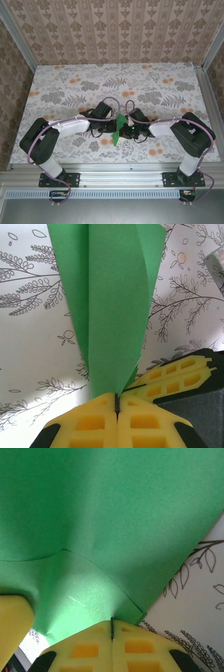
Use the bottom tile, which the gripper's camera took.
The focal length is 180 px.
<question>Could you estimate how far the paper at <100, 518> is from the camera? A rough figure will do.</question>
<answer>That's 7 cm.</answer>
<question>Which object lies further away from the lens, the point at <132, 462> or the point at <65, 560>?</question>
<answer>The point at <65, 560>.</answer>
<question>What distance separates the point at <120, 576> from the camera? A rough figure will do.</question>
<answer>About 8 cm.</answer>
